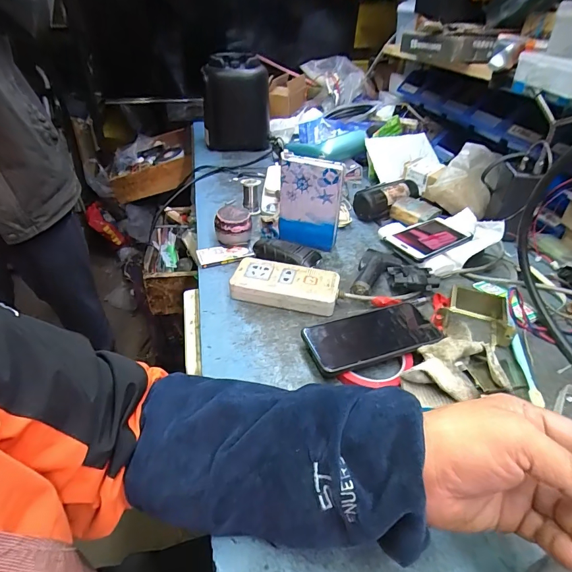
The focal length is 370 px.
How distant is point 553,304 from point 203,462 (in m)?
0.54

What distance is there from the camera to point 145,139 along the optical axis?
1.47 meters

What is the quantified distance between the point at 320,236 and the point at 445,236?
21.8 cm

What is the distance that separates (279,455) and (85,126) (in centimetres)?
197.0

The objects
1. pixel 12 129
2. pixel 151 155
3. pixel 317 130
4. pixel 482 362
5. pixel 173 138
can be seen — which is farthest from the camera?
pixel 173 138

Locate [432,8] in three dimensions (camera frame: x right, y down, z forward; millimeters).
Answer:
(309, -586, 787)

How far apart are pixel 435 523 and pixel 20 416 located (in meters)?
0.26

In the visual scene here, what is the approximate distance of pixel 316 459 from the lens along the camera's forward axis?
0.791 feet

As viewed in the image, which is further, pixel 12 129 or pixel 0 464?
pixel 12 129

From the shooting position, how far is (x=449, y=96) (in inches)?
36.67

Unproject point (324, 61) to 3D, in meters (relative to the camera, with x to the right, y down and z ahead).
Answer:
(0.132, -0.769, 1.279)

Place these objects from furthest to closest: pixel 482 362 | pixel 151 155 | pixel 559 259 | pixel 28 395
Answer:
pixel 151 155 > pixel 559 259 > pixel 482 362 > pixel 28 395

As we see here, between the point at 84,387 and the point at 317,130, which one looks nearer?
the point at 84,387

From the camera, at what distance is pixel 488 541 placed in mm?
302

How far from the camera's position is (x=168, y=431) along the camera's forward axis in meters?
0.29

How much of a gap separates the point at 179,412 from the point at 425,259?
44.4 centimetres

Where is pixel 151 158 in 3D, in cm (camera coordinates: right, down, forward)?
(-49.6, -46.9, 137.4)

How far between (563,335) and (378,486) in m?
0.41

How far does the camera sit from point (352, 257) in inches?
25.19

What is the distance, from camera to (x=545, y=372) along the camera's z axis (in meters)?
0.44

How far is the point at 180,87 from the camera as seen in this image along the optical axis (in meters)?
1.45

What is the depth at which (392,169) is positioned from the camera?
35.48 inches
